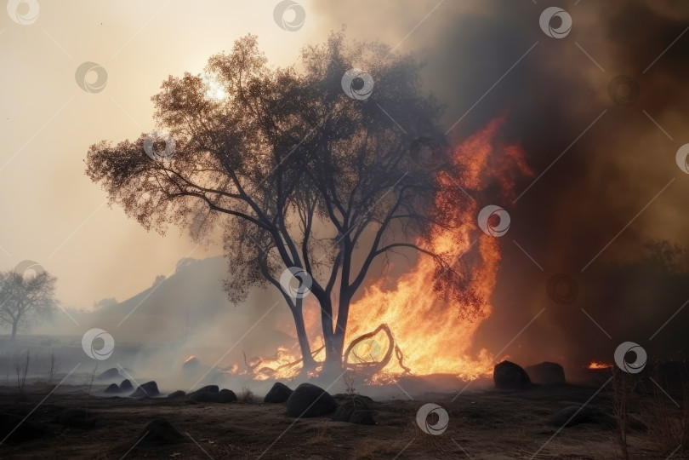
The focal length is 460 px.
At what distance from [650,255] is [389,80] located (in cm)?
1714

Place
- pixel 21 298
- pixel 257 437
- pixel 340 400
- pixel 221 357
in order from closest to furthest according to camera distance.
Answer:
pixel 257 437 → pixel 340 400 → pixel 221 357 → pixel 21 298

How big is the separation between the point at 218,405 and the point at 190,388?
8944mm

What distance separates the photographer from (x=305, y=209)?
941 inches

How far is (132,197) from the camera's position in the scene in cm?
2042

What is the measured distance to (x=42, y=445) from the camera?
860 centimetres

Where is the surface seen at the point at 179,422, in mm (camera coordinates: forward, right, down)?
(10844, -3915, 4582)

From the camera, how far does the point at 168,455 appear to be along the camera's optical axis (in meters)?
8.07

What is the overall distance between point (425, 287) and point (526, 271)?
6882 millimetres

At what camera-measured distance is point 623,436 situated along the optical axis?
650 centimetres

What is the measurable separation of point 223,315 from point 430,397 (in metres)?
48.2

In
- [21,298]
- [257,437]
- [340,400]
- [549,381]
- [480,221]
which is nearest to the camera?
[257,437]

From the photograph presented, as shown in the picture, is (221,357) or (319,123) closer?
(319,123)

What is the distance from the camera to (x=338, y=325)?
21016mm

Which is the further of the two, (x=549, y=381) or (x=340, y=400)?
(x=549, y=381)

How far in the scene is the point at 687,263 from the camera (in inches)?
950

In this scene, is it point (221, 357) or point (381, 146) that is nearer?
point (381, 146)

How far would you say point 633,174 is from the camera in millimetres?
26391

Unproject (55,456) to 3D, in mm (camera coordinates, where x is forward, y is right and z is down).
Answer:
(7805, -4943, 3866)

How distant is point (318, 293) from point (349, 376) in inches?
156

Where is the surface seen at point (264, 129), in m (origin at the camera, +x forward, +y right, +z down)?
(21.25, -3.71, -4.66)

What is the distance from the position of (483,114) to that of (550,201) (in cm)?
698

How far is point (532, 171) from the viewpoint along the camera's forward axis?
28.0 metres
